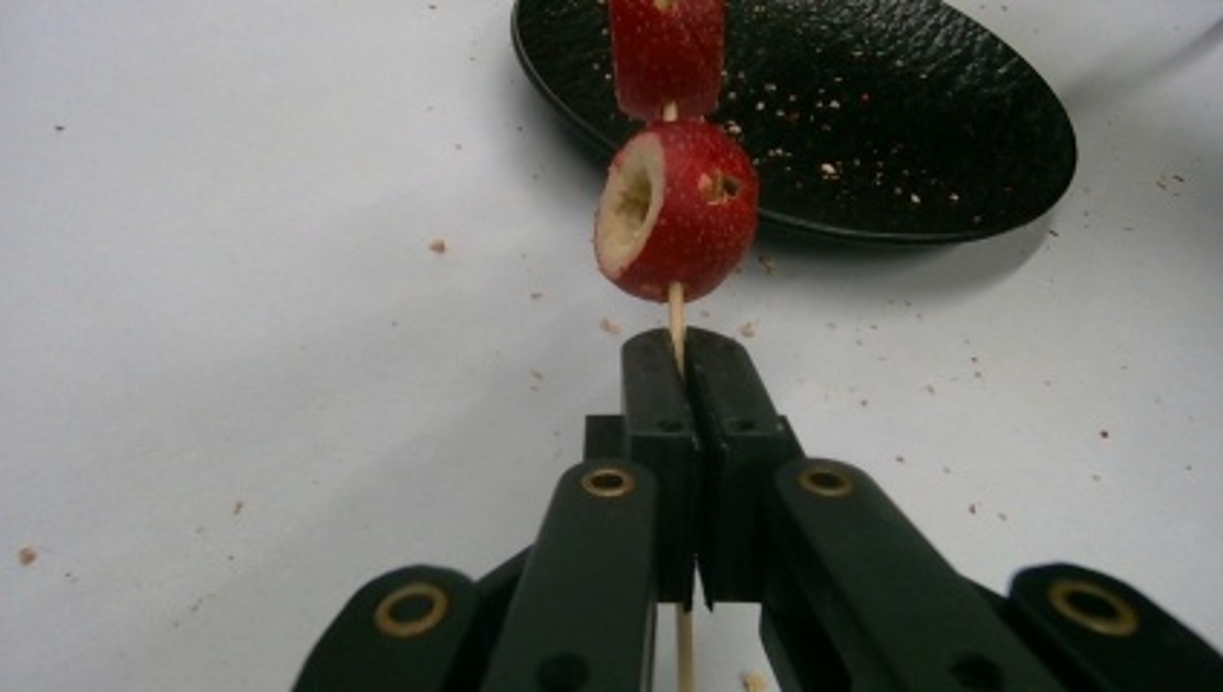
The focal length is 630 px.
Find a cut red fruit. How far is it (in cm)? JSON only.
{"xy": [682, 194], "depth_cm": 8.3}
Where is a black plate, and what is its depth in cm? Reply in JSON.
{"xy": [898, 122], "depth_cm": 23.7}
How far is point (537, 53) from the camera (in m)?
0.207
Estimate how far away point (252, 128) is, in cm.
19.8
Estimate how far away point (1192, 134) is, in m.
0.285
